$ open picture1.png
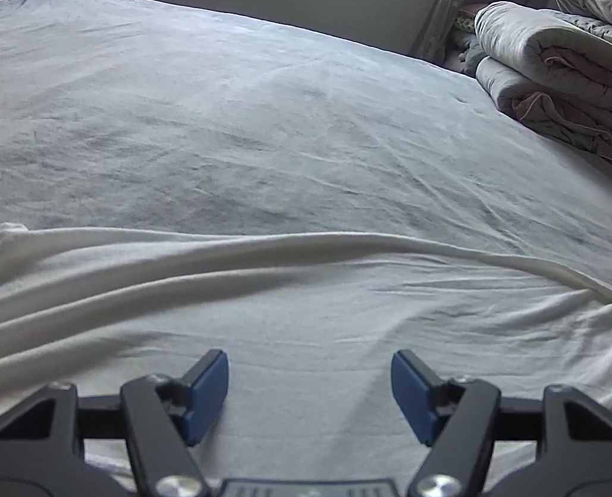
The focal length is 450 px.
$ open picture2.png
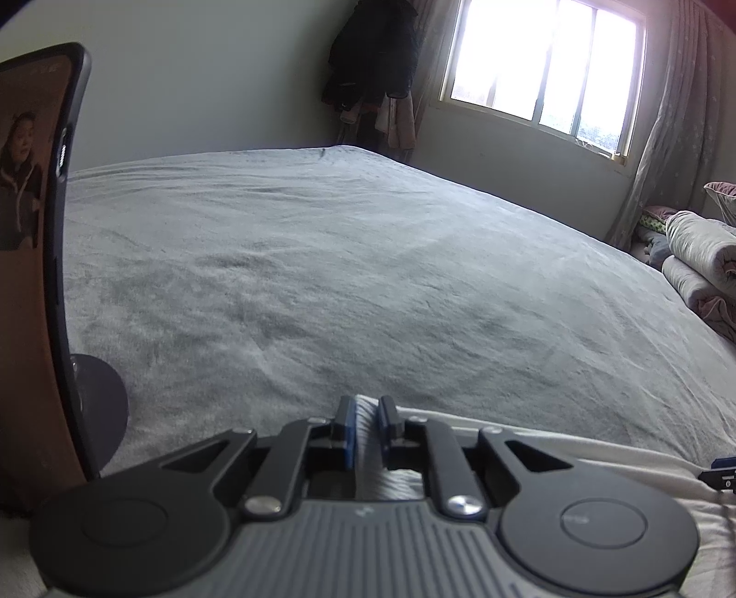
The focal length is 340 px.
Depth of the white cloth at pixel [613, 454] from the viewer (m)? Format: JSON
{"result_m": 0.156}
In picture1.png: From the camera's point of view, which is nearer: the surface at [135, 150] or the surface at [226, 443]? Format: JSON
{"result": "surface at [226, 443]"}
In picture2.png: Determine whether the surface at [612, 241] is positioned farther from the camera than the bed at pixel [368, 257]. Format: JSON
{"result": true}
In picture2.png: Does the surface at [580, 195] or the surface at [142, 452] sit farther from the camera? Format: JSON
{"result": "surface at [580, 195]"}
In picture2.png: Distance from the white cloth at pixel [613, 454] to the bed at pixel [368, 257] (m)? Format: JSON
{"result_m": 0.277}
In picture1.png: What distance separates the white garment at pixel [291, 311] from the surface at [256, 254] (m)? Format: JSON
{"result_m": 0.042}
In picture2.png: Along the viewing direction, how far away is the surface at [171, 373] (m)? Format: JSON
{"result_m": 0.157}
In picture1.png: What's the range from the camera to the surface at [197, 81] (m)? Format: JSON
{"result_m": 0.517}
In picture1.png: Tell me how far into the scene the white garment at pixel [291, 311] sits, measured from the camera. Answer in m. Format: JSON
{"result_m": 0.214}
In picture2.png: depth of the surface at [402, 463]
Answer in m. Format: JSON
{"result_m": 0.099}
